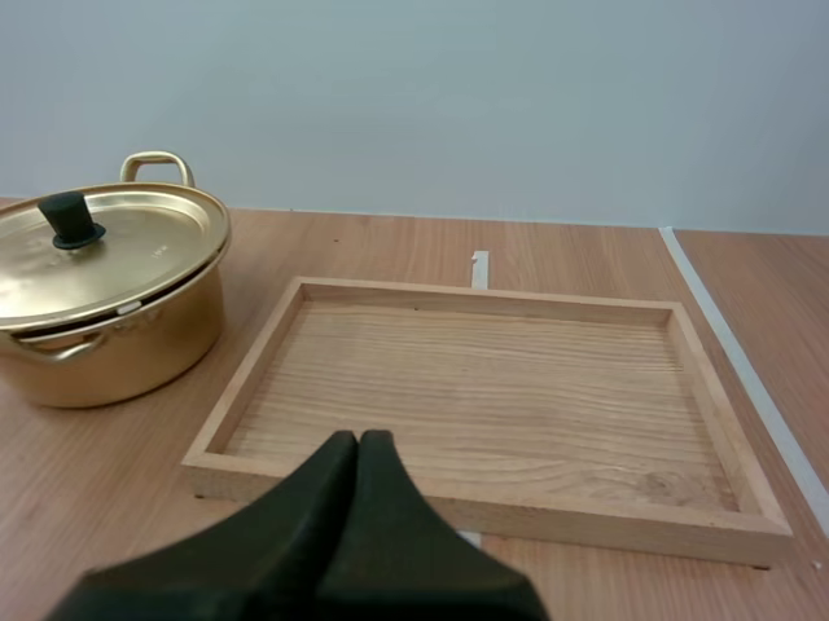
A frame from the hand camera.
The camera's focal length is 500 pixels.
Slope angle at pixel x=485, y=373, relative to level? 0 degrees
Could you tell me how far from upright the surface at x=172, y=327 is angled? 14 degrees
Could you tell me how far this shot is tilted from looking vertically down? 53 degrees
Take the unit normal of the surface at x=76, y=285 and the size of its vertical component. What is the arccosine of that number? 4 degrees
